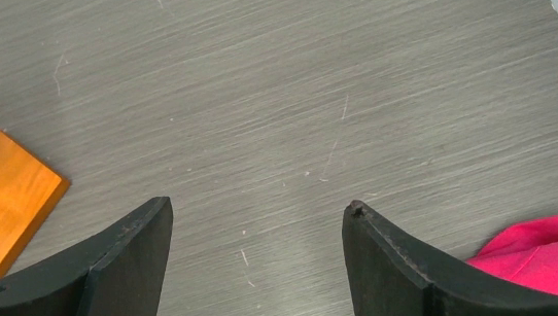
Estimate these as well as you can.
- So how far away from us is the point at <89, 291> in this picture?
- I'd say 0.080 m.
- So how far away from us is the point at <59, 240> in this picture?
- I'd say 0.477 m.
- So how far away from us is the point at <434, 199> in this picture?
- I'd say 0.432 m.
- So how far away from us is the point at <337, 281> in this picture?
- I'd say 0.424 m.
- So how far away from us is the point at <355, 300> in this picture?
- I'd say 0.132 m.
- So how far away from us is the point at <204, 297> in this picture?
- I'd say 0.437 m.
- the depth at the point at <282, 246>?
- It's 0.440 m away.
